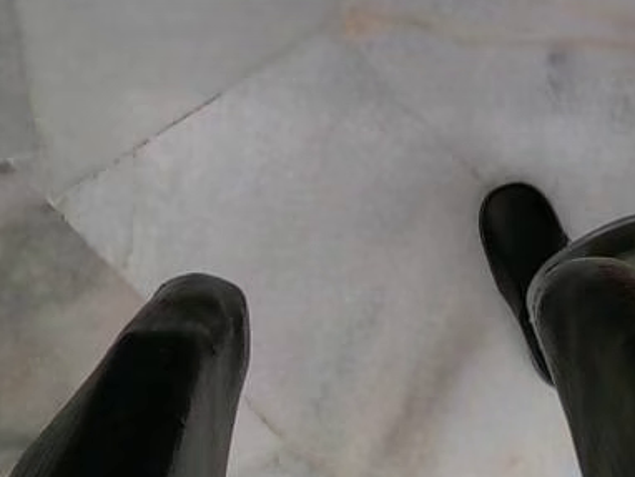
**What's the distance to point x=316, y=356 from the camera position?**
0.667 meters.

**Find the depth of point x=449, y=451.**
0.654 meters.

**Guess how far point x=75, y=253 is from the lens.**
0.699 meters.

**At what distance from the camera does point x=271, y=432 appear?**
0.687 meters.

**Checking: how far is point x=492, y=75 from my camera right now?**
0.603 meters.

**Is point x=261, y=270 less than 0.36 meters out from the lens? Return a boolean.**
False

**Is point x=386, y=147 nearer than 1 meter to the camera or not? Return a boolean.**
True

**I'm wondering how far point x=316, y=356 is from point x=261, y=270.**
0.101 meters.

